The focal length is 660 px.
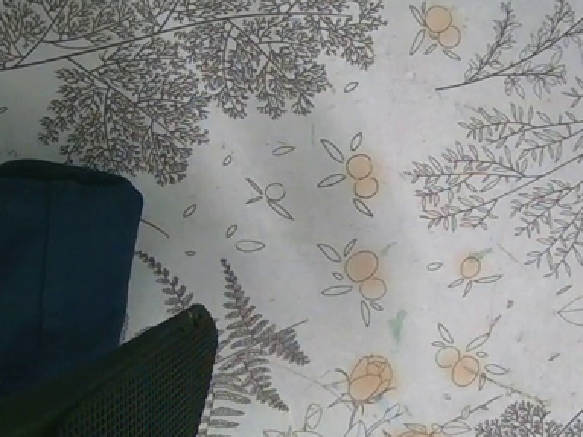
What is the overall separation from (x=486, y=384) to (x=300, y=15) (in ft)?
0.516

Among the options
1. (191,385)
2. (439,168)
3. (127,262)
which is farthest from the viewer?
(439,168)

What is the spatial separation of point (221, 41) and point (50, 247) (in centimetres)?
8.5

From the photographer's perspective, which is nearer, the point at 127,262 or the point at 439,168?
the point at 127,262

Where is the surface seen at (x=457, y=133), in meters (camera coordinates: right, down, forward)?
(0.063, -0.032, 0.241)

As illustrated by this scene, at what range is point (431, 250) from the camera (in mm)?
245

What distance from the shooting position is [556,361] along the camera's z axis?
0.255 m

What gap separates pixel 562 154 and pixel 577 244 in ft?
0.123

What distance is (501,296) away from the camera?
250mm

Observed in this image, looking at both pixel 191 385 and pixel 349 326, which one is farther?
pixel 349 326

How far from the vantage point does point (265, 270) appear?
24.0cm

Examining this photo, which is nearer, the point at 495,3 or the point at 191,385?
the point at 191,385

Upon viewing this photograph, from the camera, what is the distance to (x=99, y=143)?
0.231 meters

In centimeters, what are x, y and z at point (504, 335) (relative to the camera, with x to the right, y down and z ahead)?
(8.5, 4.7, 25.2)

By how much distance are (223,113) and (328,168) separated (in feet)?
0.133

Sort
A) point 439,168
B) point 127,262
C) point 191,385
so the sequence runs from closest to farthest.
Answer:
point 191,385
point 127,262
point 439,168

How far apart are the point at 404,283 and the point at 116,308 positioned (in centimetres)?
10.0

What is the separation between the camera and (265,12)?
0.230m

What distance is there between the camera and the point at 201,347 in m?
0.144

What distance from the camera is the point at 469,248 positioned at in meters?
0.246

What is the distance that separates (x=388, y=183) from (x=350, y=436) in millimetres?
98

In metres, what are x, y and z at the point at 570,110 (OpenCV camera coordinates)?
(0.109, -0.043, 0.243)

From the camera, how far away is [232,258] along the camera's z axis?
23.9 centimetres
